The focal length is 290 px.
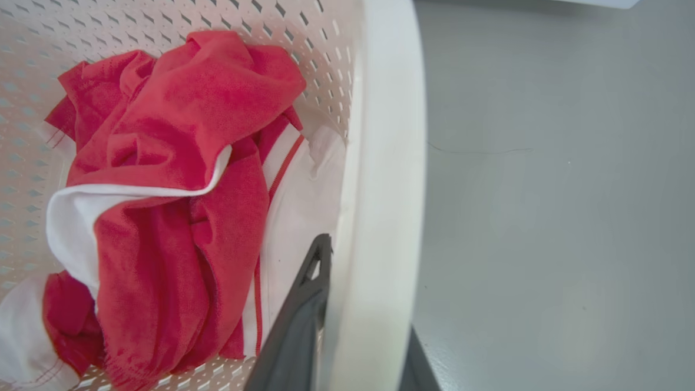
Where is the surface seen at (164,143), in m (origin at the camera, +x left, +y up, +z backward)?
(0.075, 0.021, -0.113)

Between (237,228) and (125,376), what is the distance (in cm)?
8.6

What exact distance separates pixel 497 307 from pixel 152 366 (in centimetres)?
19.7

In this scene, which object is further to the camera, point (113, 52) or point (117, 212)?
point (113, 52)

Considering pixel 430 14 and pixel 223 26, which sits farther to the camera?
pixel 430 14

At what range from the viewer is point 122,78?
5.95 inches

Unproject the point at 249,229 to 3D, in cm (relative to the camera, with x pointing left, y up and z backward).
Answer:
(5.1, -1.8, -14.9)

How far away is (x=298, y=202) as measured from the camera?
16.4cm

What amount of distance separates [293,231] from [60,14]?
16.7cm

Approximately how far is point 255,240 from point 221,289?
30mm

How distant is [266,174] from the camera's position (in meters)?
0.153

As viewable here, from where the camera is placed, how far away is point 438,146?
19.3cm

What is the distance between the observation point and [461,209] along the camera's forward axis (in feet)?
0.625

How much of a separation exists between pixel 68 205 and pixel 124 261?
3.1 cm

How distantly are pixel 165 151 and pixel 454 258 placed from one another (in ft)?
0.570

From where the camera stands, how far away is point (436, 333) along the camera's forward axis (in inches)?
7.41

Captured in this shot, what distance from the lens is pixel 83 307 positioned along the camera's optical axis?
5.33 inches

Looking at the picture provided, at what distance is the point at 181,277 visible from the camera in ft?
0.452

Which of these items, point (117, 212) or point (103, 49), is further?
point (103, 49)

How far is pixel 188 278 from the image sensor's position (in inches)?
5.51

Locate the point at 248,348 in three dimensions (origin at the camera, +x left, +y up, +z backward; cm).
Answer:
(6.0, -9.4, -17.3)
